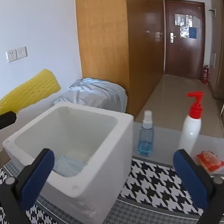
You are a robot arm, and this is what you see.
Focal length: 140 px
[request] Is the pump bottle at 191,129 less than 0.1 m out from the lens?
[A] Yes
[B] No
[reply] B
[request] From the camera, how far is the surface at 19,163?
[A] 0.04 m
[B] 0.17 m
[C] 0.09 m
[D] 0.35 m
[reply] B
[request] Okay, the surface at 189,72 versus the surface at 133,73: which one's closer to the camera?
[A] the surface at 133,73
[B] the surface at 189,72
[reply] A
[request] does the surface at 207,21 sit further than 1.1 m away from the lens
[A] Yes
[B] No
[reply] A
